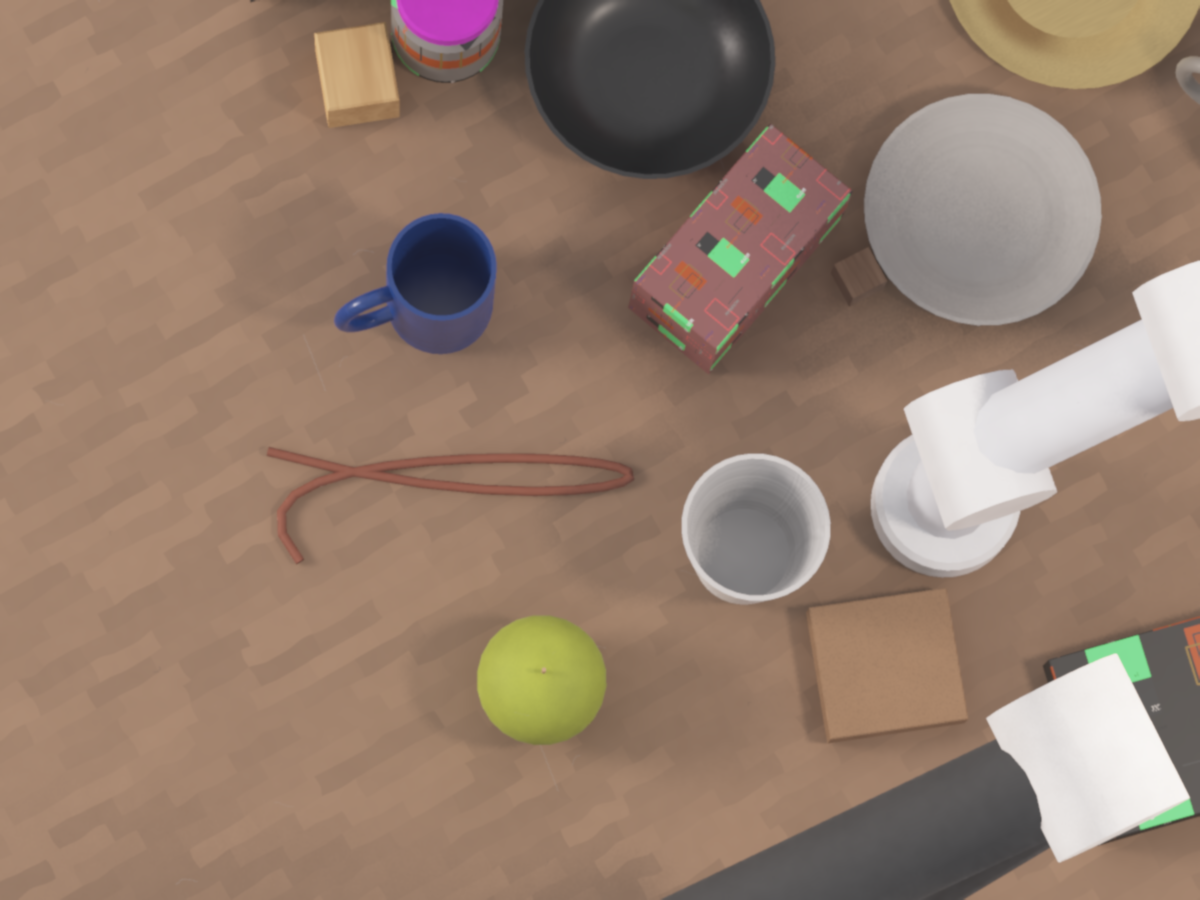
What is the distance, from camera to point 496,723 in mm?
2805

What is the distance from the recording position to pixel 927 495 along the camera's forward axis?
277.0 centimetres

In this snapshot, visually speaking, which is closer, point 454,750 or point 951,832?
point 951,832

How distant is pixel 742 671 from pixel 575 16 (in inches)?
16.84

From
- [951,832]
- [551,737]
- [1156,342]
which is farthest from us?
[551,737]

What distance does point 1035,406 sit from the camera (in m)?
2.63

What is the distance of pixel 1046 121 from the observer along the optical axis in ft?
9.55

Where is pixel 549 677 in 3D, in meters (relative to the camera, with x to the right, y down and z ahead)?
(-0.030, 0.137, 2.781)

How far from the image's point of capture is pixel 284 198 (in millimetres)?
2903

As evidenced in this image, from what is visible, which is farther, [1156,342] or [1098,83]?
[1098,83]

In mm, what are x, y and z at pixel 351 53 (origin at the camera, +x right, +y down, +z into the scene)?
(-155, -247, 2876)

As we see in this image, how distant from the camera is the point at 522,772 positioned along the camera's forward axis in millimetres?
2842

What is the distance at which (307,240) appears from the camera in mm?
2898

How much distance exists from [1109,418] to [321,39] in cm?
58.7

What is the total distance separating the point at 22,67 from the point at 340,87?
0.21m

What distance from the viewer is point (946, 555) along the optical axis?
9.329 feet

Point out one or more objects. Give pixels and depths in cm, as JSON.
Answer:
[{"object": "mug", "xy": [432, 286], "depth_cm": 289.2}, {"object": "box", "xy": [739, 248], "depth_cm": 283.1}]

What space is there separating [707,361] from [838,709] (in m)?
0.23
